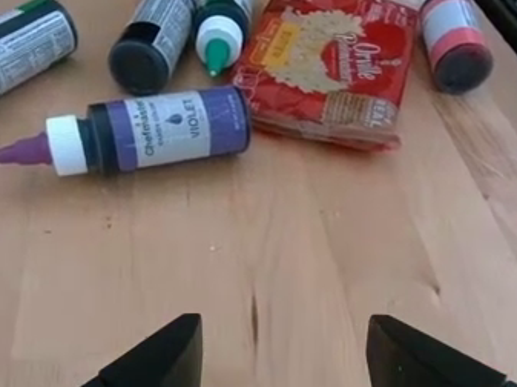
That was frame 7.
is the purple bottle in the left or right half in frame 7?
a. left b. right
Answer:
a.
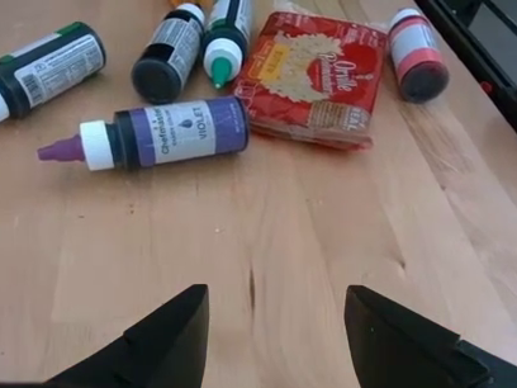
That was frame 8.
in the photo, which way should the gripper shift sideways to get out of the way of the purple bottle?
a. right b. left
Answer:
a.
